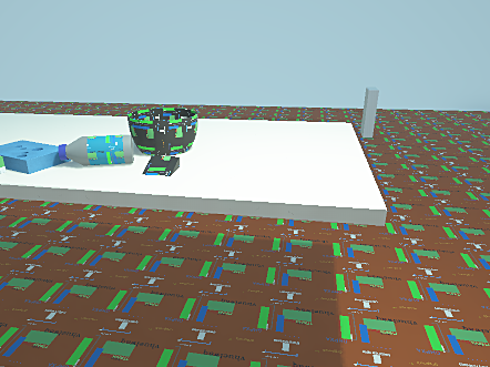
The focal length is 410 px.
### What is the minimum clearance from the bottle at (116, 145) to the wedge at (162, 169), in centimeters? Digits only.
3.5

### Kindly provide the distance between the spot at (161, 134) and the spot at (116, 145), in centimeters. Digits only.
9.5

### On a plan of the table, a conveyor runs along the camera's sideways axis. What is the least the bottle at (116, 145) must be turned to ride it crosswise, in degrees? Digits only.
79

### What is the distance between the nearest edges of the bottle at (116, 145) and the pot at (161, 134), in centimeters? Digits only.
1.9

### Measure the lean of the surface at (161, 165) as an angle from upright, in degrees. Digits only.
71

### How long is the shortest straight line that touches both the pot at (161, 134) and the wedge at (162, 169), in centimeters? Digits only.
5.1

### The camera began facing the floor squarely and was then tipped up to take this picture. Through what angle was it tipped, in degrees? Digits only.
70

